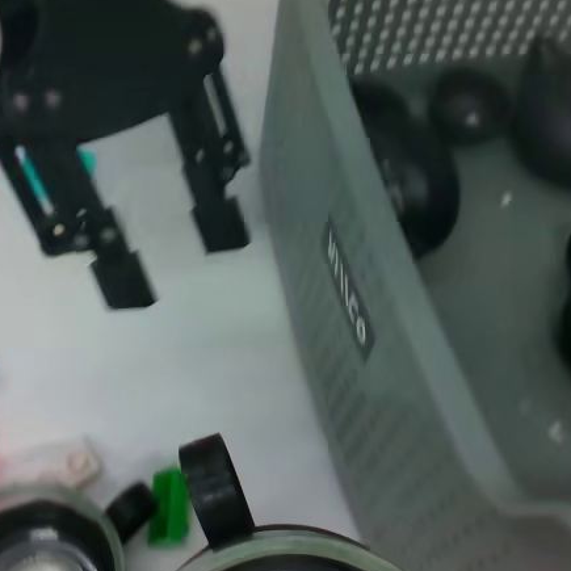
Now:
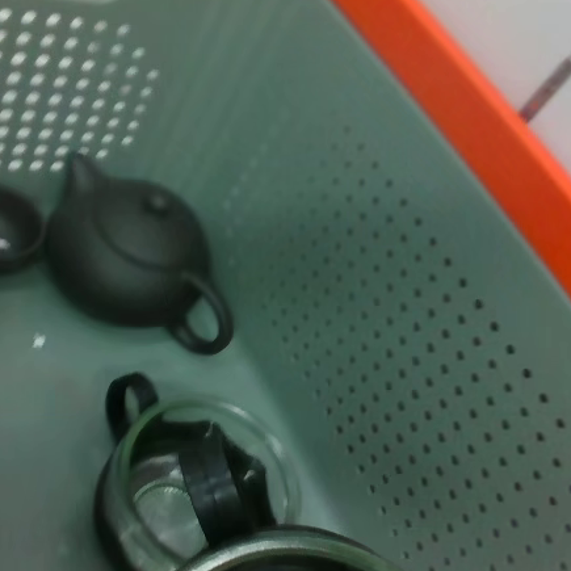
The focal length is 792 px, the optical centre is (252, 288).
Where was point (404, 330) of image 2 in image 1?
out of view
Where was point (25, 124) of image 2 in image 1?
[505, 13]
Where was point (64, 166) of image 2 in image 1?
[529, 49]
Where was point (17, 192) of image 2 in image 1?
[489, 74]
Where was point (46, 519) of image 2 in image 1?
[521, 331]
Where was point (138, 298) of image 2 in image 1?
out of view
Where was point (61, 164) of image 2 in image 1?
[526, 48]
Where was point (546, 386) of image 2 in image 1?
out of view
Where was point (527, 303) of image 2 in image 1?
out of view
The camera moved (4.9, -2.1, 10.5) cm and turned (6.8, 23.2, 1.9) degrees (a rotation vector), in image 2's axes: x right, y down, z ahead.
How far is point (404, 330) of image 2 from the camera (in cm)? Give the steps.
Same point in image 1: out of view, so can't triangulate
Estimated depth ≈ 32.1 cm
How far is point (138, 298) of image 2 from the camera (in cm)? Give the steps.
Same point in image 1: out of view, so can't triangulate
Estimated depth ≈ 36.0 cm
